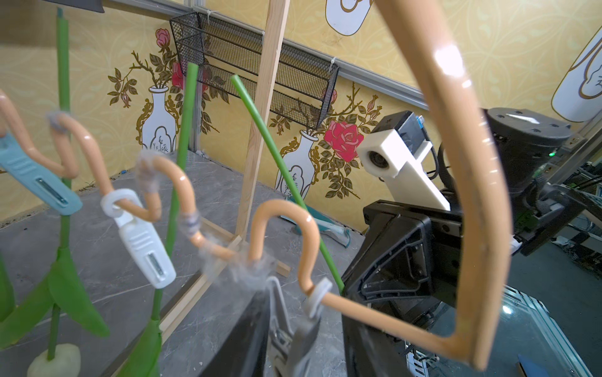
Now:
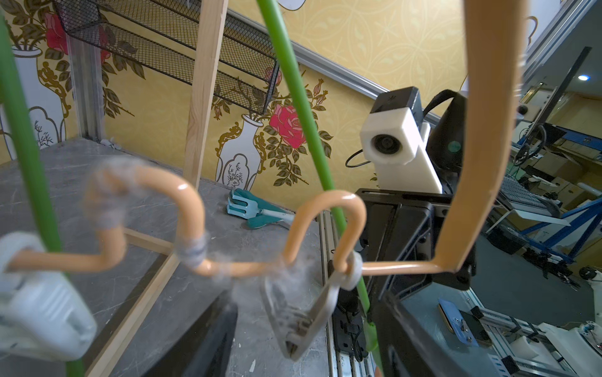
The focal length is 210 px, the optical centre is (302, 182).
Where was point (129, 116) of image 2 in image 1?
[215, 132]
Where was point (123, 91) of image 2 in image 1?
[213, 114]
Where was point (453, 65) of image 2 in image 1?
[541, 69]
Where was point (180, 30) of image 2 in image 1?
[255, 64]
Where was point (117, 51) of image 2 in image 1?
[212, 84]
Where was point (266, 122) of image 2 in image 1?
[321, 136]
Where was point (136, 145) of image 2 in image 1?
[218, 155]
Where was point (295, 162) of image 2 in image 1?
[347, 175]
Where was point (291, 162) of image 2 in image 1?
[343, 175]
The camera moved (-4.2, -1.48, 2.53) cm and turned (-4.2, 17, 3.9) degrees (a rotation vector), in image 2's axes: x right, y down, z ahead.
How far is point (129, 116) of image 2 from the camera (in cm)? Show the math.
Match in image 1: (215, 132)
Lens distortion: small
Without the rotation = (215, 132) rotated by (4.2, -17, -3.9) degrees = (121, 113)
Shift in x = 121 - 129 = -8 px, too small to triangulate
Depth ≈ 61.3 cm
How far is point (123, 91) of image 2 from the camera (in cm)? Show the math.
Match in image 1: (213, 114)
Lens distortion: small
Without the rotation = (213, 114) rotated by (4.2, -17, -3.9) degrees = (115, 90)
Shift in x = 115 - 123 = -8 px, too small to triangulate
Depth ≈ 58.2 cm
